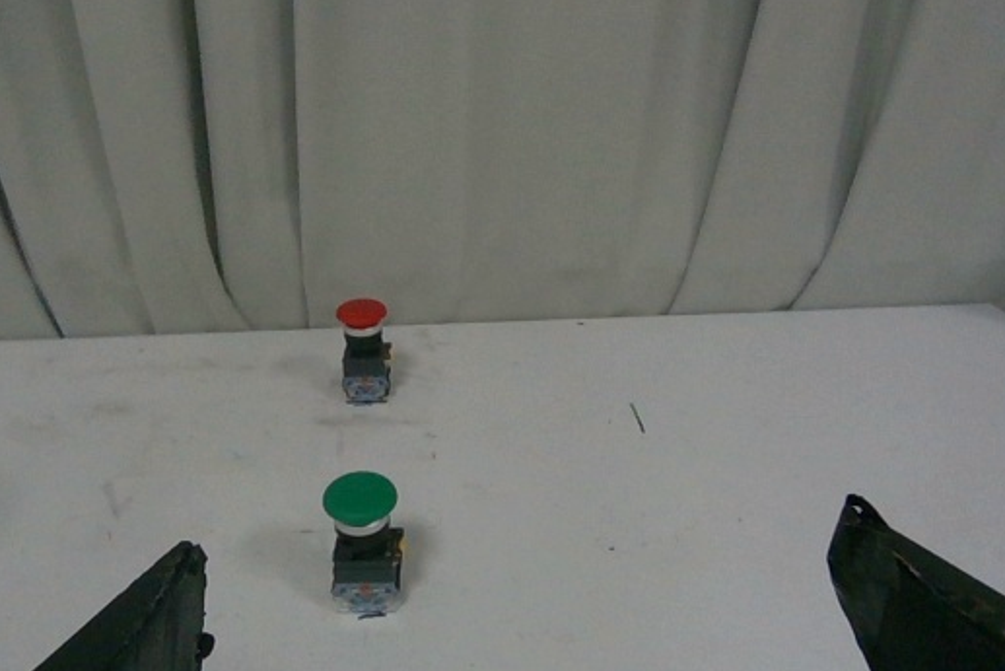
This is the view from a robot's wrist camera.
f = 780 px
**Question:** Hey, how wide's the green button seen at column 360, row 498?
**Answer:** 1.4 inches

**Question:** what's the real distance the red-capped button seen at column 360, row 314 to the green button seen at column 360, row 498
**Answer:** 8.3 inches

**Question:** Estimate how far from the lens the green button seen at column 360, row 498 is.
**Answer:** 15.5 inches

**Question:** What's the depth to the red-capped button seen at column 360, row 314?
**Answer:** 22.6 inches

